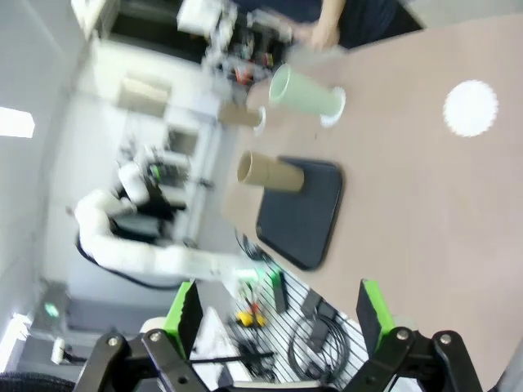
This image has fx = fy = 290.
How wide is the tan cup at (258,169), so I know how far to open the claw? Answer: The real width of the tan cup at (258,169) is roughly 7.2 centimetres.
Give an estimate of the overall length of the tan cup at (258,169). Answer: The actual length of the tan cup at (258,169) is close to 16.9 centimetres.
